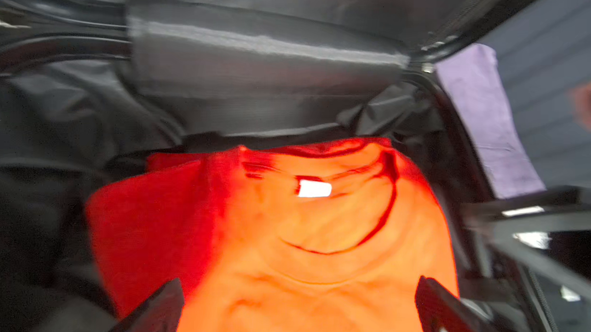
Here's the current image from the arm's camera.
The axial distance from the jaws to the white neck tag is 11 centimetres.
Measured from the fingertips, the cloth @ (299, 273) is 10 centimetres away.
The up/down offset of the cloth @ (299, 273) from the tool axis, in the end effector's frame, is 7 centimetres down.
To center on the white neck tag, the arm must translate right.
